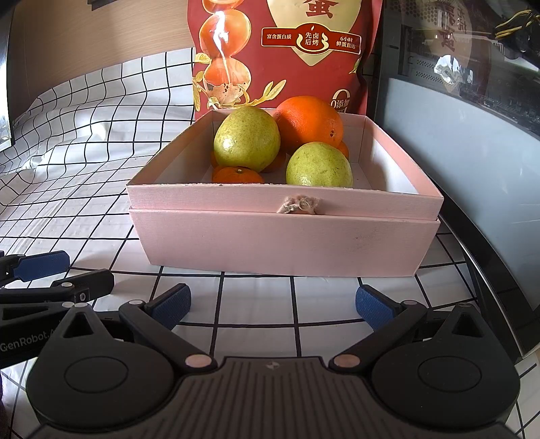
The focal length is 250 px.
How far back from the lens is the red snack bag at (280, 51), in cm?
24.6 centimetres.
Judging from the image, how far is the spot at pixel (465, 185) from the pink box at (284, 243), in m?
My estimate is 0.157 metres.
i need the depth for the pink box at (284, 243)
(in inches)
Approximately 6.0 inches.
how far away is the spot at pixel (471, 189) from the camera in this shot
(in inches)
Close to 6.0 inches.
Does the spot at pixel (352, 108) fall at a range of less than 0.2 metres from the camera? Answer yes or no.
No.
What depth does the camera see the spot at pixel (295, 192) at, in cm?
Estimated at 13.3 centimetres.
